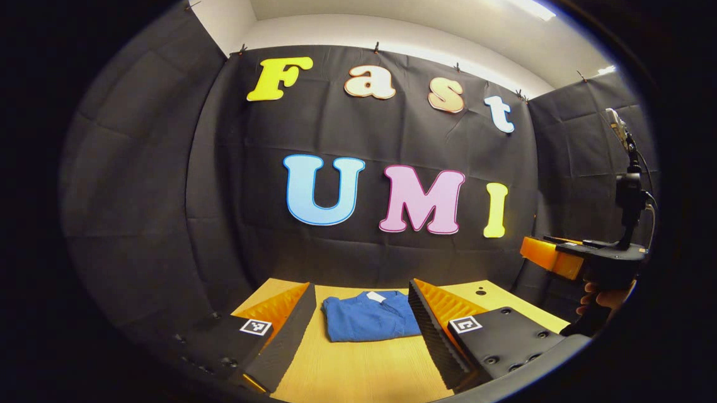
Need depth of the spot at x=381, y=166 from the camera. Answer in a sentence.
=> It's about 79.7 cm away.
Measure the spot at x=410, y=255 to the spot at x=378, y=50, straight line. Tell me briefly.
=> Roughly 118.5 cm in a straight line.
What is the distance between the camera and the spot at x=395, y=116? Tell me briefly.
=> Approximately 78.5 cm.
For this image, determine the depth of the spot at x=378, y=50. Answer in a sentence.
=> I'd say 78.5 cm.
Estimate how far from the lens the spot at x=457, y=225 is. Answer in a sentence.
=> I'd say 81.4 cm.
What's the z-distance of the spot at x=426, y=271 from the camera? Answer in a sentence.
=> I'd estimate 82.9 cm.
